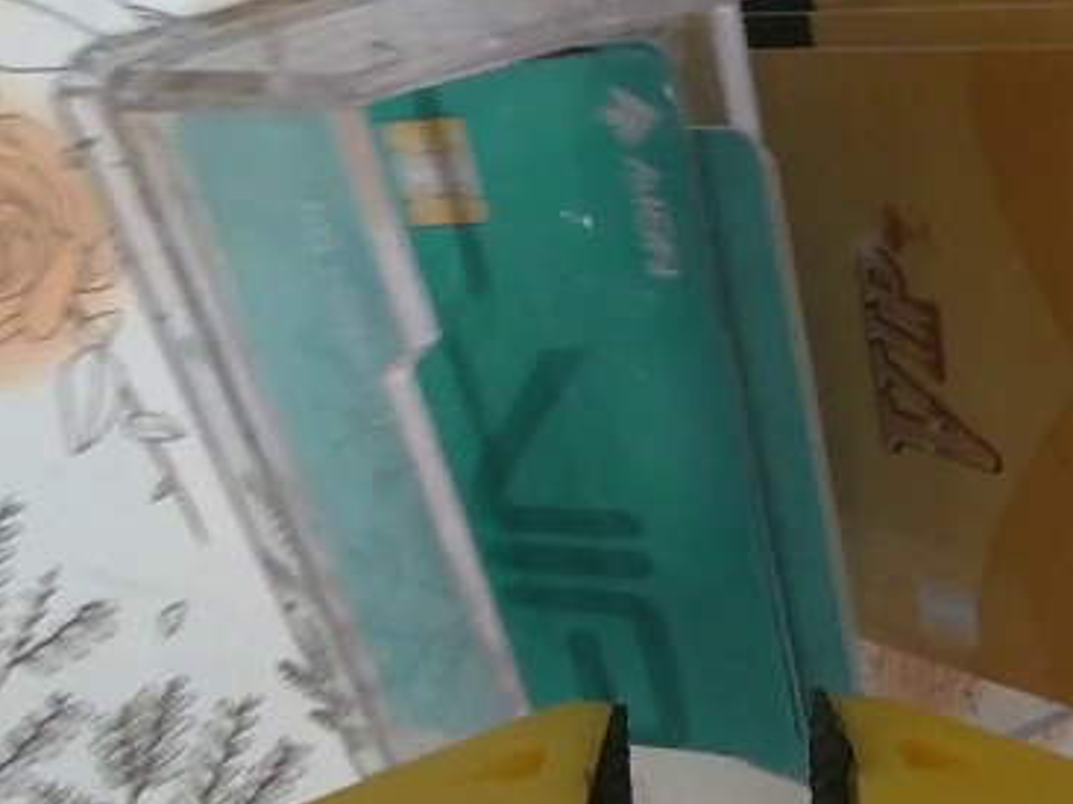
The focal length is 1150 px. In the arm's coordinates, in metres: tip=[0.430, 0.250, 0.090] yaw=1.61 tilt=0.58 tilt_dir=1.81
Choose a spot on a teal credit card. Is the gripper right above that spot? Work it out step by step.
Teal credit card: pixel (579, 382)
Where the gripper would land: (507, 534)
Error right in the image ≈ 0.006 m
Error up in the image ≈ 0.020 m
Image right, in the arm's axes = (cos(yaw), sin(yaw)) = (cos(1.61), sin(1.61)) = (-0.039, 0.999)
Image up, in the arm's axes = (-sin(yaw), cos(yaw)) = (-0.999, -0.039)
Move = error right · image right + error up · image up = 0.006 · (-0.039, 0.999) + 0.020 · (-0.999, -0.039) = (-0.020, 0.005) m
New position = tip + move = (0.430, 0.250) + (-0.020, 0.005) = (0.410, 0.255) m
Length of the move = √((-0.020)² + 0.005²) = 0.021 m
Lined up (within 0.02 m)? 0.021 ≥ 0.02, so no
